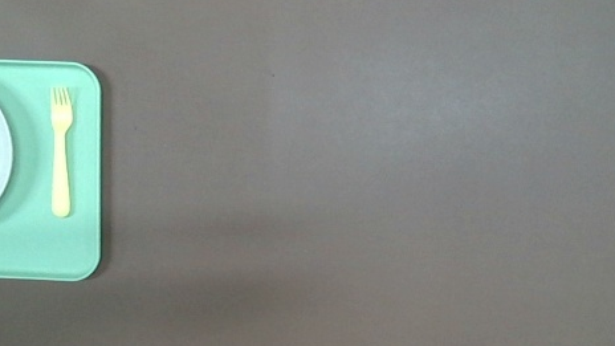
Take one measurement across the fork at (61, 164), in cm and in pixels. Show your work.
True size ≈ 15.8 cm
Opposite edges: (61, 86), (61, 216)
Size in the image = 216 − 86 = 130 px
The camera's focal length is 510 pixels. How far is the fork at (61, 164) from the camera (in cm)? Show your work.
Depth = focal length × true size ÷ size in the image = 510 × 15.8 ÷ 130 = 62.0 cm
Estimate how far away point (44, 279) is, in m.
0.636
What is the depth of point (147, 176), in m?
0.628
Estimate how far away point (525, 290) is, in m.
0.632
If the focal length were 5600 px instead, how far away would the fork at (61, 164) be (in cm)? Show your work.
Depth = focal length × true size ÷ size in the image = 5600 × 15.8 ÷ 130 = 680.6 cm
